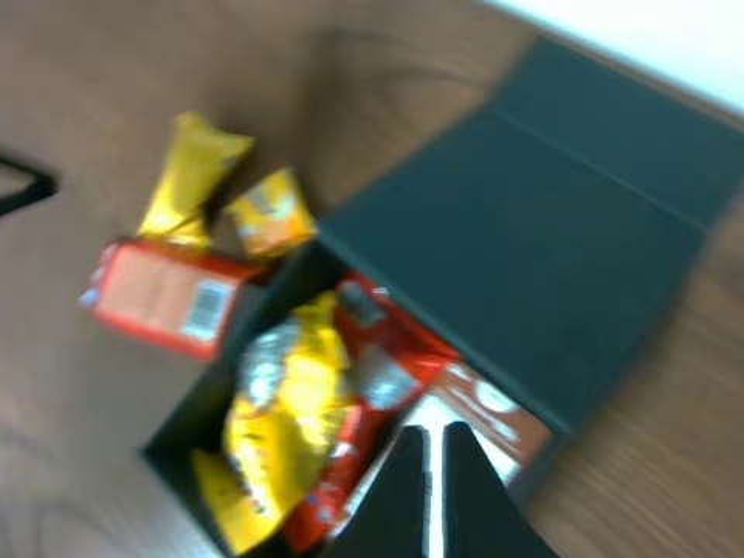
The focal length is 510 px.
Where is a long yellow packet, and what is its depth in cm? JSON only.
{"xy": [290, 403], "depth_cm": 31.4}
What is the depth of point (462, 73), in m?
0.424
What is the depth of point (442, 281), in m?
0.308
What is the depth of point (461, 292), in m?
0.305
